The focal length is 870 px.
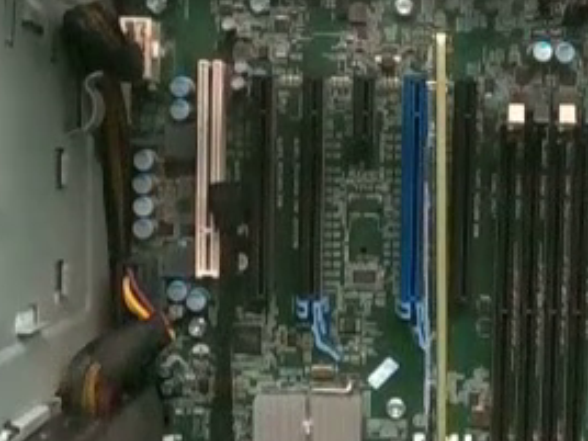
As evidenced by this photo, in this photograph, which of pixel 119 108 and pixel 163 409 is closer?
pixel 119 108

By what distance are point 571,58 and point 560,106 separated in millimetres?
23

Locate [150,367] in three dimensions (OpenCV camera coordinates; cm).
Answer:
(-5.4, 5.6, 34.0)

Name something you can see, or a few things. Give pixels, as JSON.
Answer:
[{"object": "ram", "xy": [439, 251]}]

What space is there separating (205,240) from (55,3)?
0.342 ft

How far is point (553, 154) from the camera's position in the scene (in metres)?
0.343

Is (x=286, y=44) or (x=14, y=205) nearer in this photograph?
(x=14, y=205)

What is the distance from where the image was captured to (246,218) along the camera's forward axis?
353mm

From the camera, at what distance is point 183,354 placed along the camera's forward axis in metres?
0.364

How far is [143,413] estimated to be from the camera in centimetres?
31.7

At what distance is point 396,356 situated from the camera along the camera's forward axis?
0.357m

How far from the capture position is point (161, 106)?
14.07 inches

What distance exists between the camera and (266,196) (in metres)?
0.350

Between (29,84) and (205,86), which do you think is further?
(205,86)

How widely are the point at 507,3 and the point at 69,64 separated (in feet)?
0.566

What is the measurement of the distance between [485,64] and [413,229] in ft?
0.242

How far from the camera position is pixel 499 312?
0.350m

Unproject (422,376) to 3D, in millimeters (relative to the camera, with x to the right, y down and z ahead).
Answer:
(54, 65, 356)
